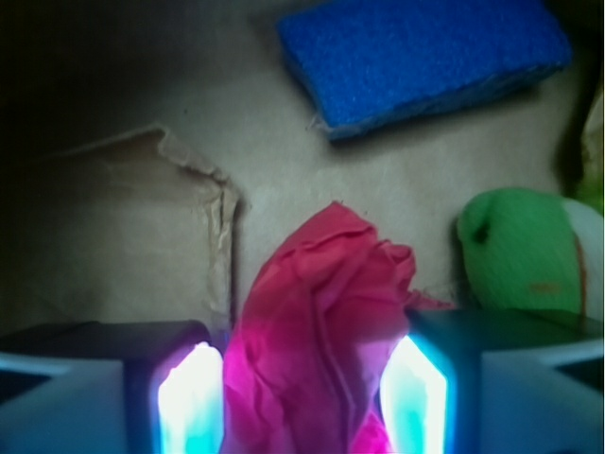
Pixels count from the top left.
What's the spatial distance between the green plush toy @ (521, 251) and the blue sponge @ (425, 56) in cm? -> Between the green plush toy @ (521, 251) and the blue sponge @ (425, 56), the distance is 4.8 cm.
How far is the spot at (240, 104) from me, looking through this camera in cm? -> From the viewpoint of this photo, the spot at (240, 104) is 8.6 cm away.
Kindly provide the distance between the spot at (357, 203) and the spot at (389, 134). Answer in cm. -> The vector from the spot at (357, 203) to the spot at (389, 134) has a length of 2.2 cm.
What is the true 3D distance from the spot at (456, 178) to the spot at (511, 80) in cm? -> The spot at (511, 80) lies at a distance from the spot at (456, 178) of about 2.8 cm.
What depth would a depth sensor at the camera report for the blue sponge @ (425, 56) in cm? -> Along the camera's viewing axis, the blue sponge @ (425, 56) is 6.7 cm out.
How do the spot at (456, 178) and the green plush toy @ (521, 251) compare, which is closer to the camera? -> The spot at (456, 178) and the green plush toy @ (521, 251) differ in depth, and the closer of them is the green plush toy @ (521, 251).
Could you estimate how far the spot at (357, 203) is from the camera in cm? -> Along the camera's viewing axis, the spot at (357, 203) is 8.6 cm out.
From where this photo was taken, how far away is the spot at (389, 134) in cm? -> The camera is separated from the spot at (389, 134) by 8.7 cm.
